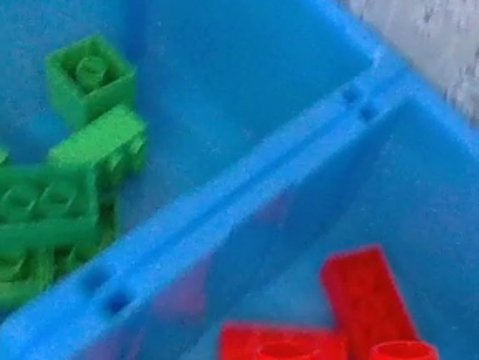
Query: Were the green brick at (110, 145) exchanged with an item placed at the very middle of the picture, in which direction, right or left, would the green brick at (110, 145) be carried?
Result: right
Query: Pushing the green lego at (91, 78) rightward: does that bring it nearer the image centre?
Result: yes
